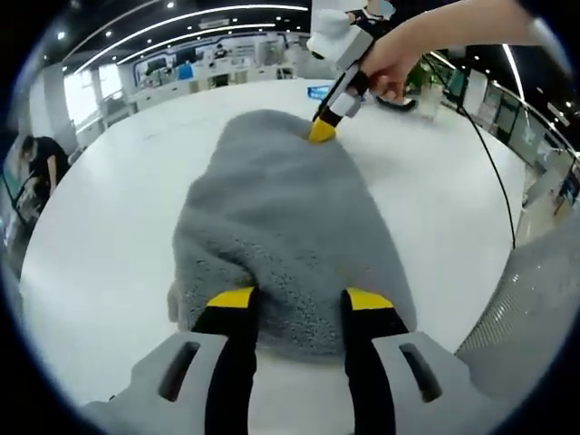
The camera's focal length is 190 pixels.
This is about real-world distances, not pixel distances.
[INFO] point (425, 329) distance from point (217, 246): 18 centimeters
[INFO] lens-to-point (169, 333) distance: 9 centimeters
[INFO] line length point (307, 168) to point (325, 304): 16 centimeters
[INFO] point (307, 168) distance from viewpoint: 22 centimeters
